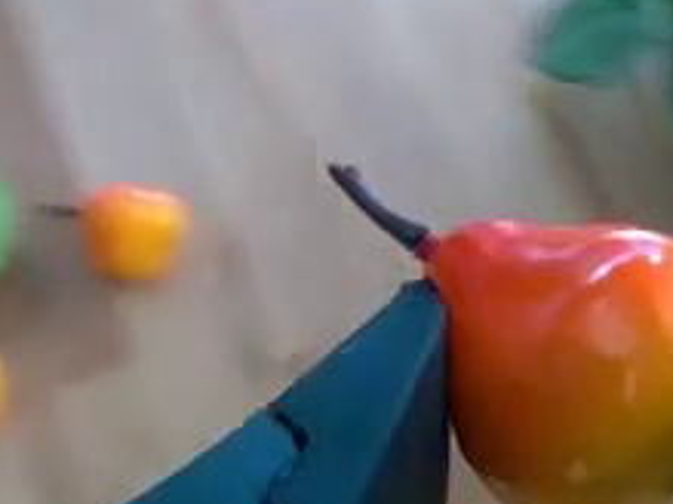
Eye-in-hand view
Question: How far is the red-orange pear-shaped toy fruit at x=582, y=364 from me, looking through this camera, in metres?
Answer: Looks like 0.086 metres.

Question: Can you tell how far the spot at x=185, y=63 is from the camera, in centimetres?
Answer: Estimated at 39.8 centimetres.

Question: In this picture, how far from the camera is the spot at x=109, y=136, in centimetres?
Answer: 38.3 centimetres or so.

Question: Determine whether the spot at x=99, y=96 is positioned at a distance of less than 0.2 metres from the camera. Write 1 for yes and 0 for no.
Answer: 0

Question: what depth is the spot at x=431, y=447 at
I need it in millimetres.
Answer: It's about 87 millimetres away.

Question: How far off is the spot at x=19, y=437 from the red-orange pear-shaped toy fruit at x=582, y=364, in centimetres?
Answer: It's about 28.5 centimetres.

